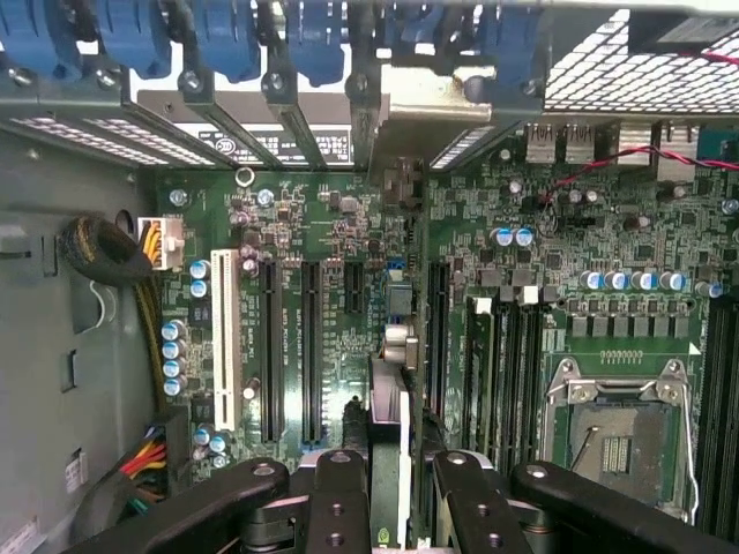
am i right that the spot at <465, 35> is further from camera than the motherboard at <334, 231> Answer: No.
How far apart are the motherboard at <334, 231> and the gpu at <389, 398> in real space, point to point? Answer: That's roughly 10.5 centimetres.
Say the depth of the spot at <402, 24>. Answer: Looks like 10.0 centimetres.
